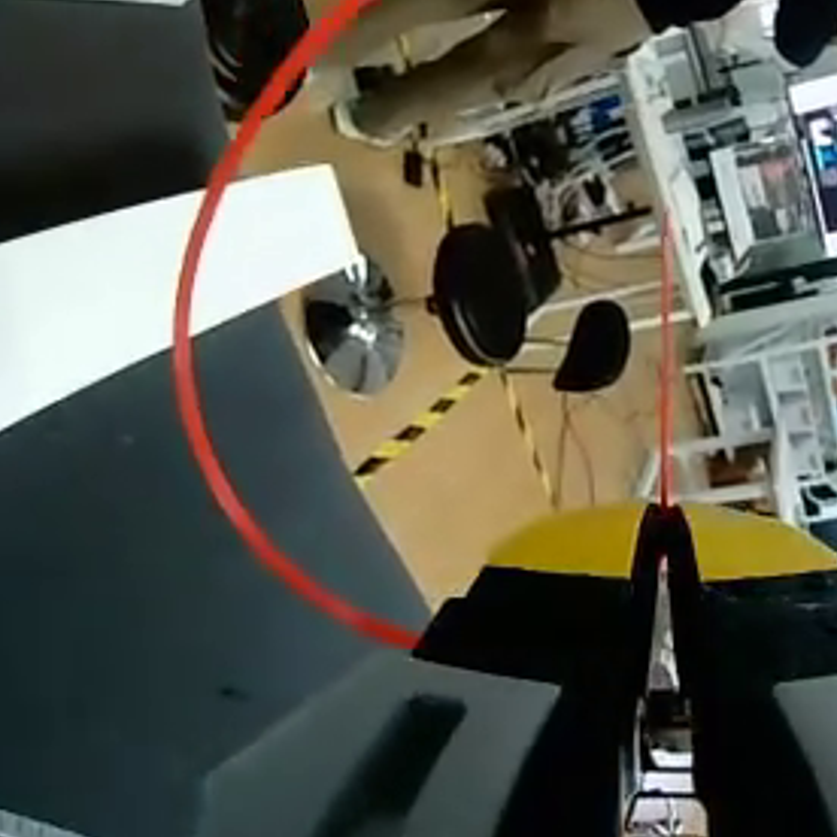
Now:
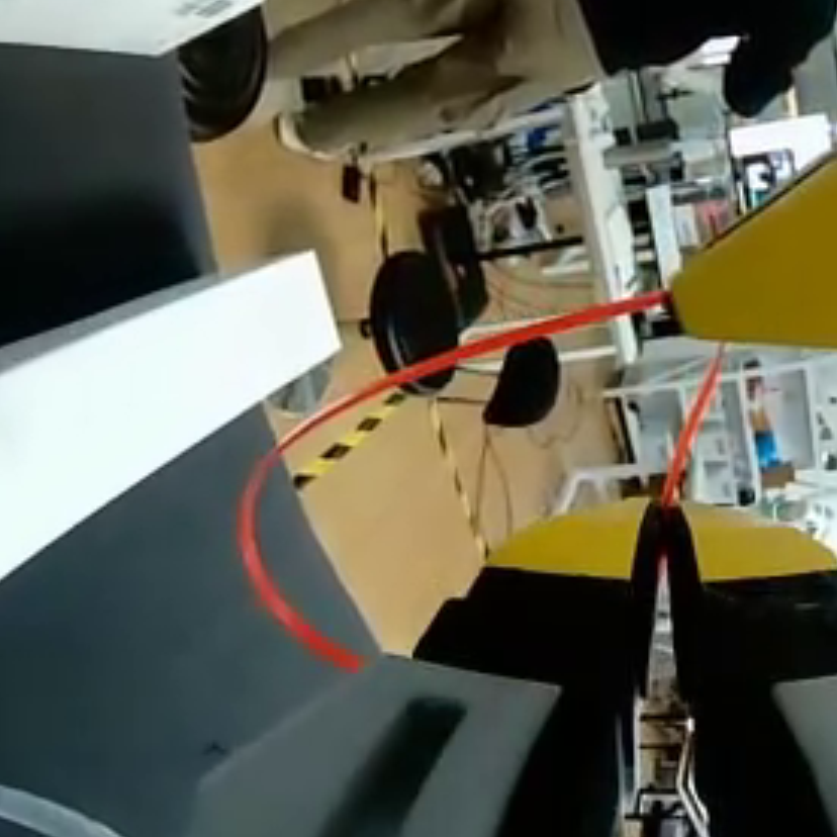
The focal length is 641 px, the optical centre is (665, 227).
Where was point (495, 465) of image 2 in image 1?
[576, 443]
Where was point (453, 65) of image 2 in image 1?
[501, 38]
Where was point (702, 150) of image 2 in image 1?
[765, 114]
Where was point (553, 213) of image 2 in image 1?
[622, 189]
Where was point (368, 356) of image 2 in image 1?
[437, 335]
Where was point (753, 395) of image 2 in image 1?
[835, 363]
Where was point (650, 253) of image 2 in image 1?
[720, 222]
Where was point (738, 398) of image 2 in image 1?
[820, 367]
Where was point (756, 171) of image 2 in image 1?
[819, 127]
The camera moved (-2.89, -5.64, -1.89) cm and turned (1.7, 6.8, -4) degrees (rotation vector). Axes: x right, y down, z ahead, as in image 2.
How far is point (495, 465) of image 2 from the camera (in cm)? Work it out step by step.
In image 1: (576, 443)
Lens distortion: too large to triangulate
Depth ≈ 244.9 cm
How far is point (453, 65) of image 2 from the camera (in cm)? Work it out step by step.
In image 1: (501, 38)
Lens distortion: too large to triangulate
Depth ≈ 134.3 cm
